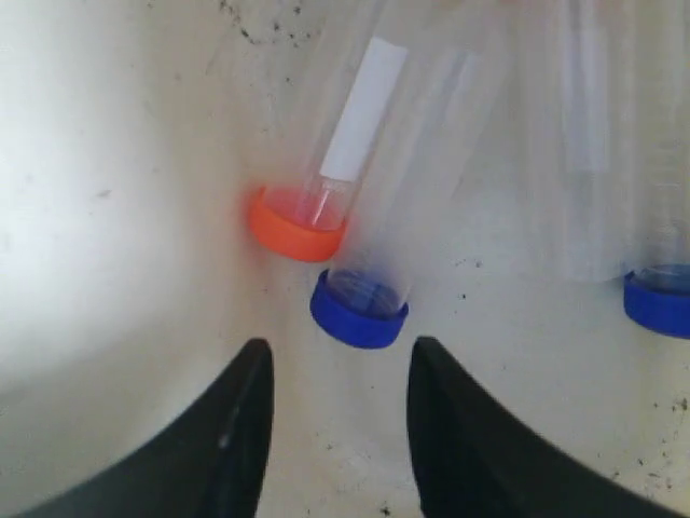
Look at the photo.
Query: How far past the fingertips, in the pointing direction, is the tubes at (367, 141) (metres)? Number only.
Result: 0.087
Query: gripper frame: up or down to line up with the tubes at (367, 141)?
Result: up
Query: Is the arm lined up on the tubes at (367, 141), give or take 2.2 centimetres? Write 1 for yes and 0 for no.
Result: 0
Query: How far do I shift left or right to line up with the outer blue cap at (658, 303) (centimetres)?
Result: 9.8 to the right
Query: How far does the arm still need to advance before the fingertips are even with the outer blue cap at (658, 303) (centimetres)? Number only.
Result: 4.5
